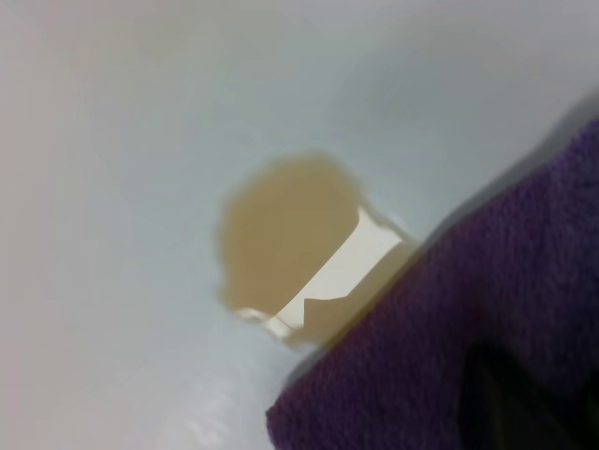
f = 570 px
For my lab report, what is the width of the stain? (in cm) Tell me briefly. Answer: roughly 4.6 centimetres
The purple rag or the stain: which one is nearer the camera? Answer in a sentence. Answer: The purple rag is nearer the lens.
